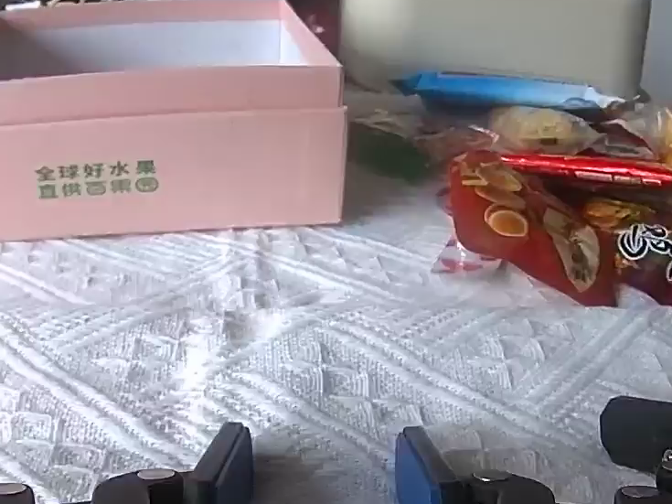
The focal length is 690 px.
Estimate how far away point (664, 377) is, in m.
0.198
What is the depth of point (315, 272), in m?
0.257
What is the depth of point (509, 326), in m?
0.215
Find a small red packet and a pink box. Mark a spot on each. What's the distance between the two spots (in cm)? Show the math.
Small red packet: at (505, 218), depth ~ 24.8 cm
Pink box: at (185, 114), depth ~ 25.2 cm
Gap across the image ~ 12.6 cm
Depth gap = 25.2 - 24.8 = 0.4 cm
Distance = sqrt(gap across the image**2 + depth gap**2) = sqrt(12.6**2 + 0.4**2) = 12.6 cm
